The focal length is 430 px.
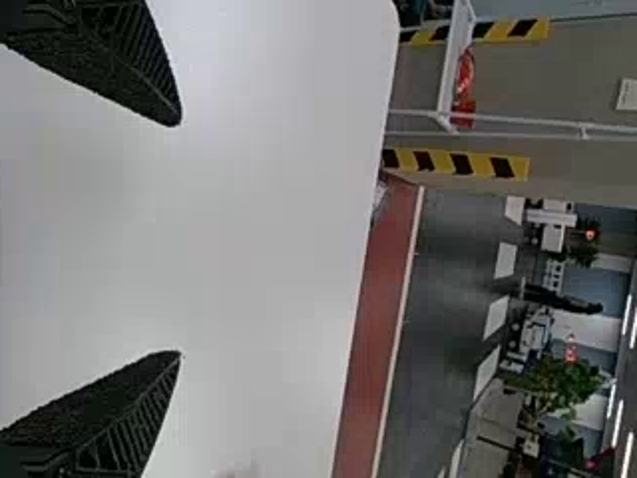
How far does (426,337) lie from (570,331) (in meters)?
9.692

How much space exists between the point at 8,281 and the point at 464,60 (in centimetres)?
189.2

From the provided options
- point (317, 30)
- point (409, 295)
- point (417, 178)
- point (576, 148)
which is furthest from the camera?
point (409, 295)

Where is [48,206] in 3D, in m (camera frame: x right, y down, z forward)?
(-0.146, -0.018, 0.247)

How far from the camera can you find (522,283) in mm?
8891

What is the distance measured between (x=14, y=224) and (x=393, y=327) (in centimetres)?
305.0

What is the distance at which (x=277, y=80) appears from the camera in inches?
14.91

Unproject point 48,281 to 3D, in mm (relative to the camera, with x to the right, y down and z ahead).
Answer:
(-151, 24, 254)

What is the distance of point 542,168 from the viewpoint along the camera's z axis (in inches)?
70.74

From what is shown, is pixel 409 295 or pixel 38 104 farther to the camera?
pixel 409 295

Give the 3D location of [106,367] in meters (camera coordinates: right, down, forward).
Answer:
(-0.138, 0.084, 0.293)

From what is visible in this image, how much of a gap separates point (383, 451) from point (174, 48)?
3.592 meters

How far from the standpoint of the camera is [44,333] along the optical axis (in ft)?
0.845

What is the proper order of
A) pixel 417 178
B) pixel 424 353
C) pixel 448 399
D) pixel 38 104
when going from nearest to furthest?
pixel 38 104, pixel 417 178, pixel 424 353, pixel 448 399

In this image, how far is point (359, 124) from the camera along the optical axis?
19.85 inches

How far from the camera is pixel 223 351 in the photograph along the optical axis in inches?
14.90

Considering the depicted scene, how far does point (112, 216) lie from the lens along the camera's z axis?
10.93 inches

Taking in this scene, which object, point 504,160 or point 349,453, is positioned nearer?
point 504,160

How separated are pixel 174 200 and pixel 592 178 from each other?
1870 mm

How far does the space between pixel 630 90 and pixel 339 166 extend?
174.8cm

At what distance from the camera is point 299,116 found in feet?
1.347

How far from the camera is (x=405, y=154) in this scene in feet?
7.049
